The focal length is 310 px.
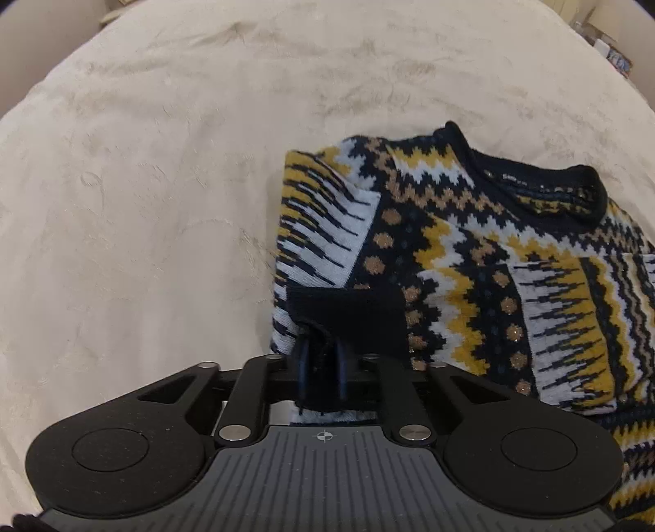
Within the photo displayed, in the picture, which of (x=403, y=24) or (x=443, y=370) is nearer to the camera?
(x=443, y=370)

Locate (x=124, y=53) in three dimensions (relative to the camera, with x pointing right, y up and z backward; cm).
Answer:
(-32.3, 35.5, -31.0)

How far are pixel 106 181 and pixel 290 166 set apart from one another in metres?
0.166

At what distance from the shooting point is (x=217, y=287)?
0.177 meters

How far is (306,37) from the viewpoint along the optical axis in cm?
30.5

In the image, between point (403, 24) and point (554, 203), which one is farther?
point (403, 24)

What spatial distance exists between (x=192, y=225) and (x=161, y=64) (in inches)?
11.14

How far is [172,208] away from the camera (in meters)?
0.196

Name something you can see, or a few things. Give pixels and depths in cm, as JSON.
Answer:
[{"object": "cream bed cover", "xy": [164, 205], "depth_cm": 19.6}, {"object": "small knitted sweater", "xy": [471, 254], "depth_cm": 18.6}]

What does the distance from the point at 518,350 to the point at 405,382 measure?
12.0cm

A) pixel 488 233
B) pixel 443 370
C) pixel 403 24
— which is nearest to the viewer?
pixel 443 370

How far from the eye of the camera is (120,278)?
17.5 cm

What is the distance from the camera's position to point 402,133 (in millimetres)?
237

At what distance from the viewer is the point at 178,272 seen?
0.179 meters

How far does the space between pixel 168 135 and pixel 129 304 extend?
15.3 cm

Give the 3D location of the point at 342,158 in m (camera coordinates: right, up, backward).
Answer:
(0.013, 0.085, -0.214)

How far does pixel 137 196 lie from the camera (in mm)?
199

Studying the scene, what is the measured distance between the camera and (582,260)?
186 millimetres
